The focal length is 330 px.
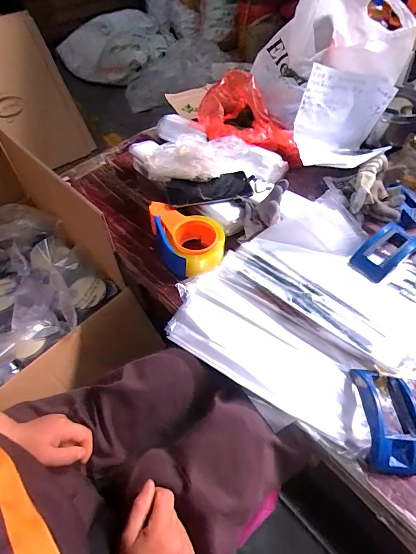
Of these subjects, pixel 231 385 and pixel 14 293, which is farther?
pixel 14 293

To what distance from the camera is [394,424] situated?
465 millimetres

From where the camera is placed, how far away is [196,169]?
0.65 m

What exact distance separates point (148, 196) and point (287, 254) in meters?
0.34

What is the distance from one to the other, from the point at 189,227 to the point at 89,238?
43.1cm

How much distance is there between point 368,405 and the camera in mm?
460

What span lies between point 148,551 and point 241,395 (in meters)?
0.22

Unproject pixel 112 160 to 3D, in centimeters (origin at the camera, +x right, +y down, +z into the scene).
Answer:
(-24.3, -29.7, 82.7)

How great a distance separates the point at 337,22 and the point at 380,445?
857 mm

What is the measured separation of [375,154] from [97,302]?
0.68 m

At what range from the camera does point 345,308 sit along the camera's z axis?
0.52 metres

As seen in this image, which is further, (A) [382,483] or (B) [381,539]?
(B) [381,539]

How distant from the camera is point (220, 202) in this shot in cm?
63.7

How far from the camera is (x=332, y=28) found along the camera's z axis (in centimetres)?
75.8

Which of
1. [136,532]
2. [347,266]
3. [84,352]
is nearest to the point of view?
[136,532]

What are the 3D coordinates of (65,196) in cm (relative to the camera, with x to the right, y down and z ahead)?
(-37.0, -20.8, 83.9)

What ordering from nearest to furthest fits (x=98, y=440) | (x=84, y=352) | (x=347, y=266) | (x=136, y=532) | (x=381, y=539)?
(x=136, y=532), (x=98, y=440), (x=347, y=266), (x=84, y=352), (x=381, y=539)

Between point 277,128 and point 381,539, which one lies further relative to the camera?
point 381,539

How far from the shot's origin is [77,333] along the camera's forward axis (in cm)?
68.0

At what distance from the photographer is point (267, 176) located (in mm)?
728

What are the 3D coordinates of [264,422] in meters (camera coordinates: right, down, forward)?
(0.076, 0.200, 0.464)

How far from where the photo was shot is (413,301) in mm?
566

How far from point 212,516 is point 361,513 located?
2.337 feet
